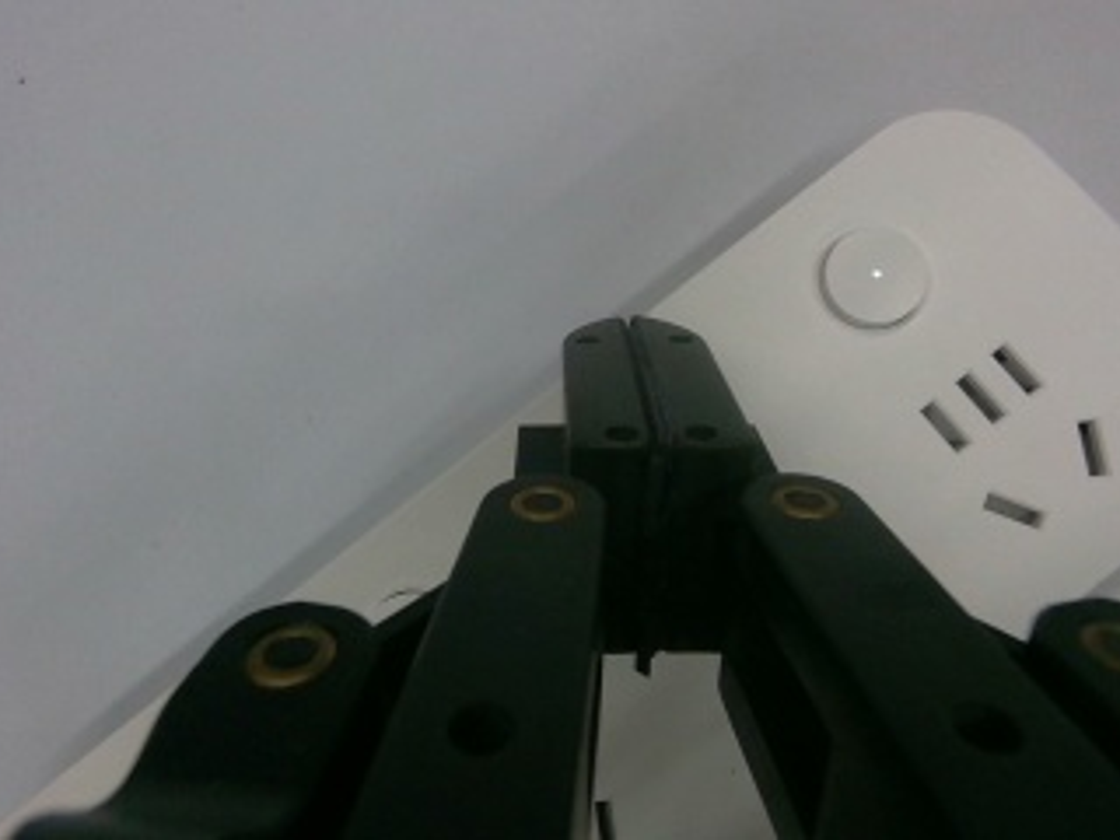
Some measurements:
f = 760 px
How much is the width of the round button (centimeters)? 1.5
